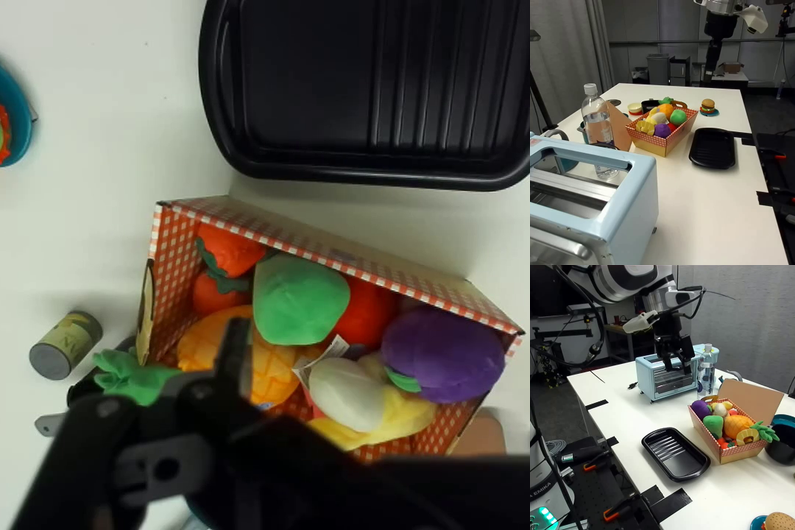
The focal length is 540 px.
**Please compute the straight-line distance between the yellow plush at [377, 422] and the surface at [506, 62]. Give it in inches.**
It comes to 10.6 in.

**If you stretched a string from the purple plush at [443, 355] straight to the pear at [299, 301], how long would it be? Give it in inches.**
It comes to 4.1 in.

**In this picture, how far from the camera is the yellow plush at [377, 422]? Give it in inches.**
Depth: 15.0 in.

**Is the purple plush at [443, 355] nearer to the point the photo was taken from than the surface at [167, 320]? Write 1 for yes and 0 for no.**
1

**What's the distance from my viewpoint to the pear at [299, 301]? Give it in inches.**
Estimated at 13.9 in.

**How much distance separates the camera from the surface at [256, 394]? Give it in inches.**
Somewhere near 16.0 in.

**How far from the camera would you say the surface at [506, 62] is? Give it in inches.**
About 14.6 in from the camera.

